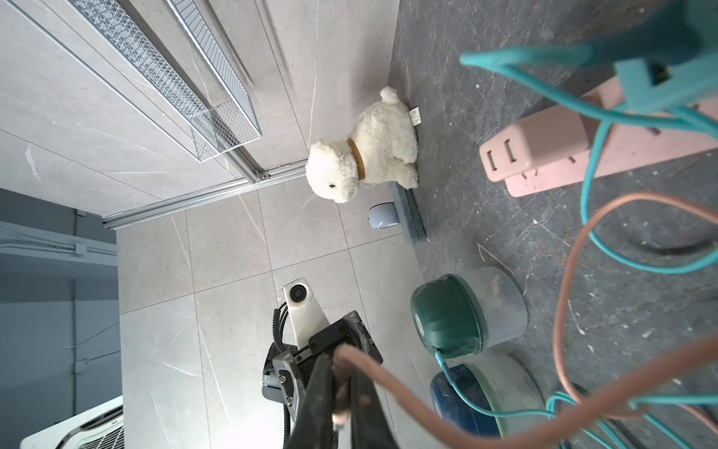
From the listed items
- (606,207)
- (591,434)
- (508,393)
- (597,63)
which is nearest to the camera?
(597,63)

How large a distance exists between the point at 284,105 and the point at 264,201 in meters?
0.343

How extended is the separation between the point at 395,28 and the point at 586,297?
48.4 centimetres

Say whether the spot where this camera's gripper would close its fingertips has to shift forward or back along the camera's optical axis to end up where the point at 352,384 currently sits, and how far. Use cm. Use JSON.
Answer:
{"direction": "back", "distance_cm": 1.8}

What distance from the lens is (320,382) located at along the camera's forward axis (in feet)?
0.245

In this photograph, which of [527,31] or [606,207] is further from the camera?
[527,31]

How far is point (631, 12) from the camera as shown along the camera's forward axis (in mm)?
134

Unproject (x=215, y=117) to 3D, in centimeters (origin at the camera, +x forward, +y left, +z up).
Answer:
(49.7, 25.7, 19.8)

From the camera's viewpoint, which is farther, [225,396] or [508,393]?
[225,396]

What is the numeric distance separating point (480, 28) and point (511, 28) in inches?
1.69

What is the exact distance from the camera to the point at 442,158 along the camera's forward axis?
1.276 feet

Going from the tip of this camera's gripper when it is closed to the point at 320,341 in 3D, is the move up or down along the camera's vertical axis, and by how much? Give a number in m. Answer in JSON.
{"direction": "down", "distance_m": 0.083}

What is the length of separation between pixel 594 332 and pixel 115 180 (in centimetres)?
96.7

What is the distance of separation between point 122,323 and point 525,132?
1.085m

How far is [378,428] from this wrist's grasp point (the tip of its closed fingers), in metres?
0.035

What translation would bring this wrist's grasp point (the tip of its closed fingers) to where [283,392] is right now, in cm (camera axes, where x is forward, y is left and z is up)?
(17.1, 6.6, -11.4)

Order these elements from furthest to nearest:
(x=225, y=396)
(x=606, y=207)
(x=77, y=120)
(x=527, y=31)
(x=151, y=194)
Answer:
(x=151, y=194) > (x=225, y=396) > (x=77, y=120) > (x=527, y=31) > (x=606, y=207)

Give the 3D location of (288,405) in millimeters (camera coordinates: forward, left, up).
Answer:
(263, 60, -176)

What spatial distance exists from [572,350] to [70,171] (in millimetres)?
971

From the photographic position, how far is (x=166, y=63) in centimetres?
39.4

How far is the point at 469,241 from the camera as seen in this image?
1.227 ft

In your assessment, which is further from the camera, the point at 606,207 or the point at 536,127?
the point at 606,207

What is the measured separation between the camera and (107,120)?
1.619 ft

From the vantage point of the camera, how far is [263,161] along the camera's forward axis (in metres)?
0.782

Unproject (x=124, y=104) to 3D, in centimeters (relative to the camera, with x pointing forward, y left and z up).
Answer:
(47.2, 41.6, 21.1)

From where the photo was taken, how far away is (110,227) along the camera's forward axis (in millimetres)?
845

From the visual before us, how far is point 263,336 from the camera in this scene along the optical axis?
2.459ft
